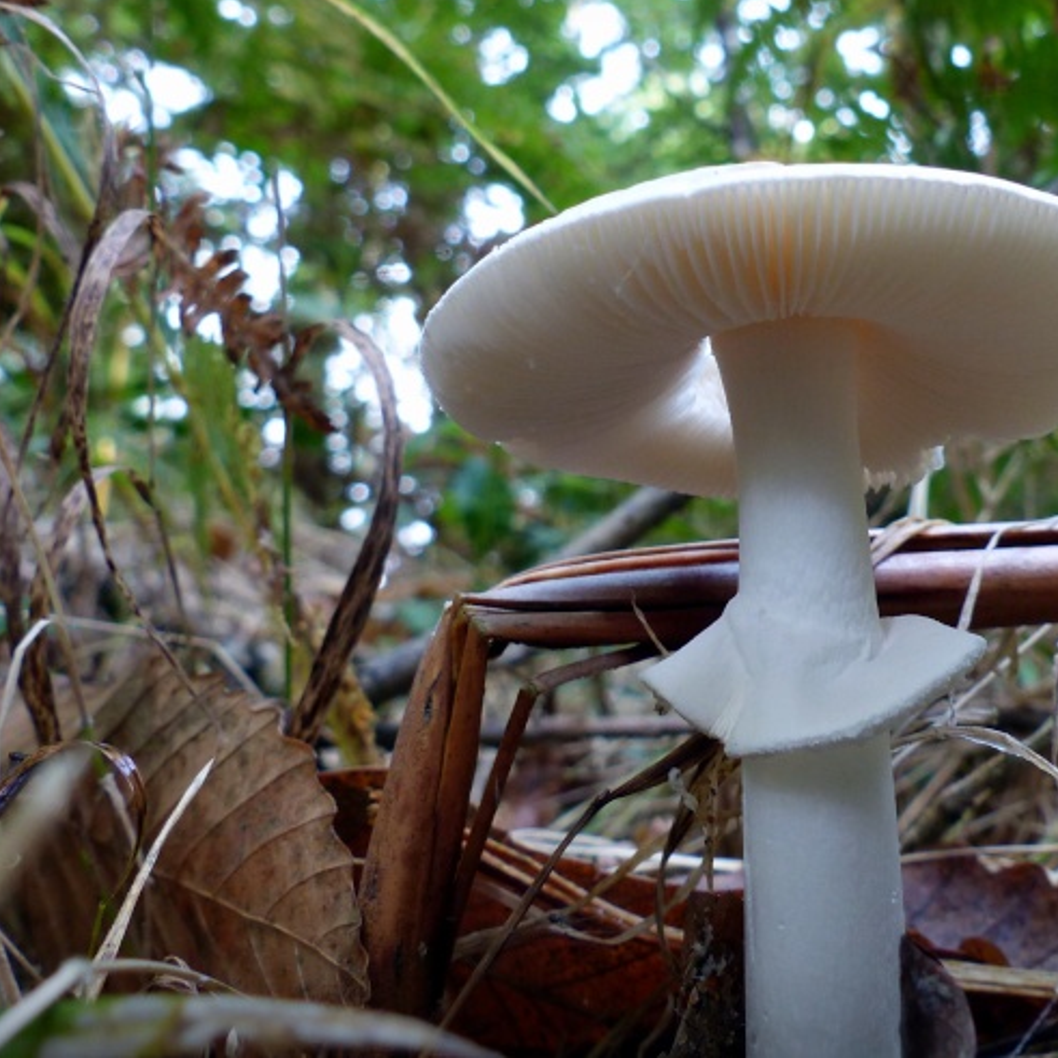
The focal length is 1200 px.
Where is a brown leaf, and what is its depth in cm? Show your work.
Pixel: (216, 852)
Edge pixels: (95, 714), (345, 1003)
Size in the image = sqrt((345 - 95)**2 + (1003 - 714)**2) = 382 px
Physical size ~ 4.7 cm
Depth = focal length * physical size / size in the image = 1200 * 4.7 / 382 = 14.8 cm
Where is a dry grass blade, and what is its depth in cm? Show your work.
Pixel: (369, 552)
Edge pixels: (313, 738), (386, 358)
Size in the image = sqrt((386 - 313)**2 + (738 - 358)**2) = 387 px
Physical size ~ 5.2 cm
Depth = focal length * physical size / size in the image = 1200 * 5.2 / 387 = 16.1 cm
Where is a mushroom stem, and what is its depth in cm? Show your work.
Pixel: (787, 548)
Edge pixels: (766, 750), (809, 319)
Size in the image = sqrt((809 - 766)**2 + (750 - 319)**2) = 433 px
Physical size ~ 5.2 cm
Depth = focal length * physical size / size in the image = 1200 * 5.2 / 433 = 14.4 cm
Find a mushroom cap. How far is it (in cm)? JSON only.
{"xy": [783, 253], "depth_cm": 13.0}
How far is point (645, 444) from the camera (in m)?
0.183
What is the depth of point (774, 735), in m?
0.132
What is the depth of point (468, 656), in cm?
14.5
